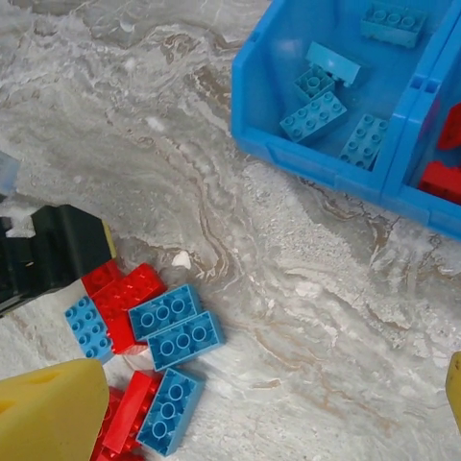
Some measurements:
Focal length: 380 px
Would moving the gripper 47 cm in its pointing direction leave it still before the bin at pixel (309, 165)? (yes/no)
no

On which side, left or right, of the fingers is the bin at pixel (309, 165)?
right

